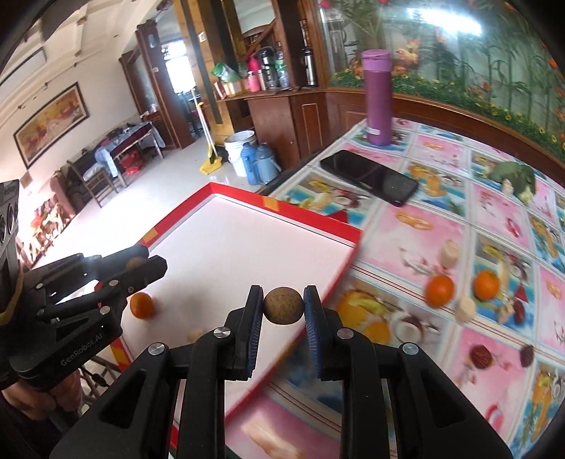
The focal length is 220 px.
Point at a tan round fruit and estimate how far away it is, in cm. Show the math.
Position in the image: (283, 305)
Opposite edges: (283, 286), (283, 325)
Span in the image = 325 − 286 = 39 px
Physical span ≈ 2.1 cm
Distance = focal length × physical span / span in the image = 220 × 2.1 / 39 = 11.8 cm
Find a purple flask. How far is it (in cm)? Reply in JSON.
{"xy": [378, 97], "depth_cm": 35.1}
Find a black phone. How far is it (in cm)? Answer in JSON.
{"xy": [369, 177], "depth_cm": 32.2}
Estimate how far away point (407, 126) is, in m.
0.45
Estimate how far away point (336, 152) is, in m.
0.39
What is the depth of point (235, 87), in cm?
151.8
